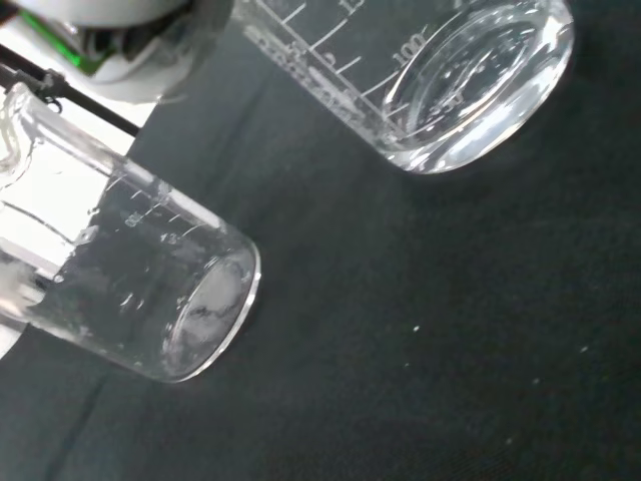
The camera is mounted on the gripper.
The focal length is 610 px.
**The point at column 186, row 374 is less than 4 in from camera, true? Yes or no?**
no

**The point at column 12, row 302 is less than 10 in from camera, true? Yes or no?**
yes

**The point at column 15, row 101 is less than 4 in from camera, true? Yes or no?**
no

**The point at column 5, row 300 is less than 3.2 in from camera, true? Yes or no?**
no

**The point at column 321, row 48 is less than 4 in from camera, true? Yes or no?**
no

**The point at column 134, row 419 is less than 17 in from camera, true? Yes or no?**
yes

